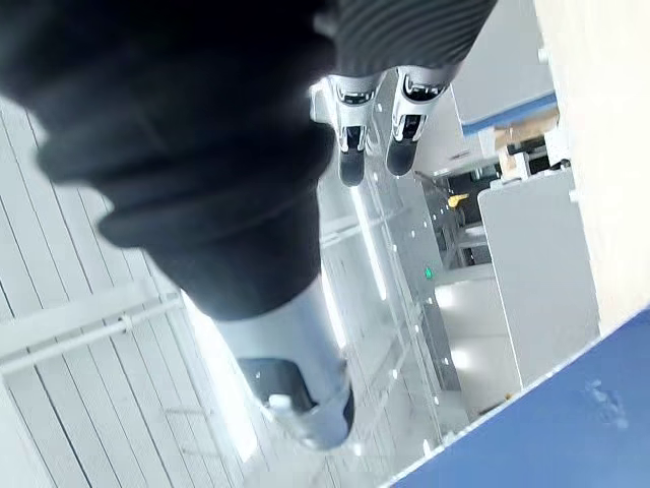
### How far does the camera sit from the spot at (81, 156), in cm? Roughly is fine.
About 4 cm

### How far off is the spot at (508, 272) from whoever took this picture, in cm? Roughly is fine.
About 106 cm

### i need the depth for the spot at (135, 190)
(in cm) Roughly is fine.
About 5 cm

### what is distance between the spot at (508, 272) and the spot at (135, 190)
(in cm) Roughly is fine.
About 123 cm

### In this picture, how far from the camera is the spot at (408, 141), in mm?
About 177 mm

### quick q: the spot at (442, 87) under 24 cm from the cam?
Yes

